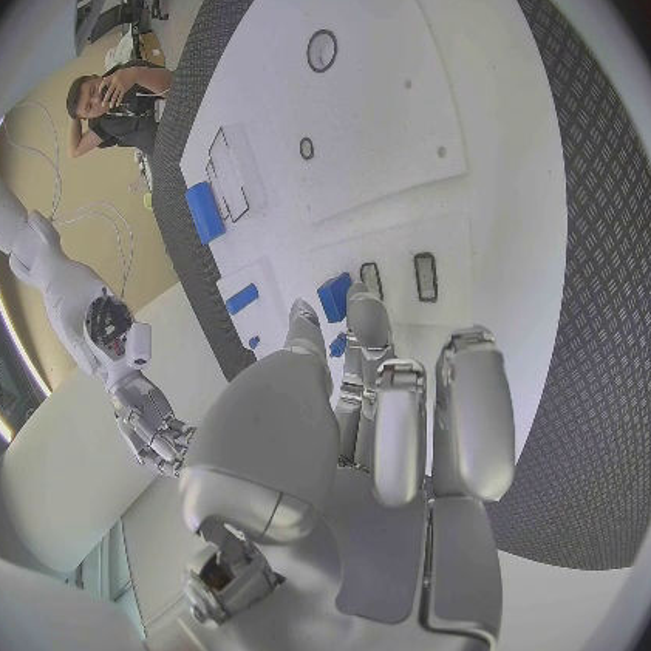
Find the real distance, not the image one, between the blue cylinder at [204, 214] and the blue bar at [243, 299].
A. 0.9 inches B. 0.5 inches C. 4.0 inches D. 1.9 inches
C. 4.0 inches
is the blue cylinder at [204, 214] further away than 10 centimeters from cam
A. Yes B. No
A. Yes
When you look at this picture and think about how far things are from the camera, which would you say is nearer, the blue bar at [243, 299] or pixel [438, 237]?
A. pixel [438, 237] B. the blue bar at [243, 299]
A. pixel [438, 237]
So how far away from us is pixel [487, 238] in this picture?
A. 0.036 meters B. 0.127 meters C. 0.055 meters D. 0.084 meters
D. 0.084 meters
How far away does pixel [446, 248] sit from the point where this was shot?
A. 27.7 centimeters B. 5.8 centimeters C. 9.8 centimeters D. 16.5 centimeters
C. 9.8 centimeters
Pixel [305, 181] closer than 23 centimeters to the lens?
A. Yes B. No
A. Yes
